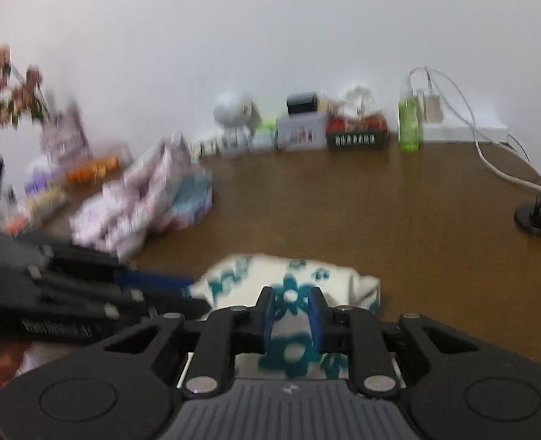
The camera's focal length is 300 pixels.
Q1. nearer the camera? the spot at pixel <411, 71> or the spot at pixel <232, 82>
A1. the spot at pixel <411, 71>

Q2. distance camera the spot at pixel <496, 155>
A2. 35.9 centimeters

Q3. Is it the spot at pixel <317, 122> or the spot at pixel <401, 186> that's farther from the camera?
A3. the spot at pixel <317, 122>

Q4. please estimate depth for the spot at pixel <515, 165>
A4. 32.1 centimeters

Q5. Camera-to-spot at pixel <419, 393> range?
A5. 4.7 centimeters

